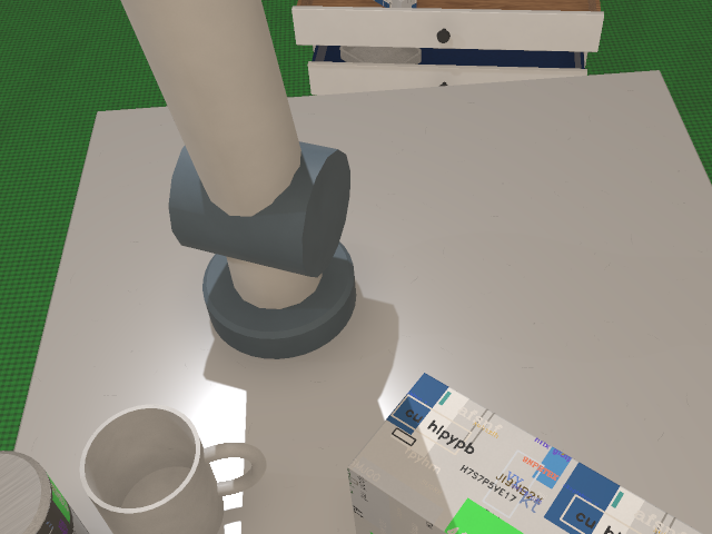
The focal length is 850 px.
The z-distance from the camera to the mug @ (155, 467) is 614 mm.
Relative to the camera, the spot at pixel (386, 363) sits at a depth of 672 mm.
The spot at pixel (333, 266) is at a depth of 695 mm.
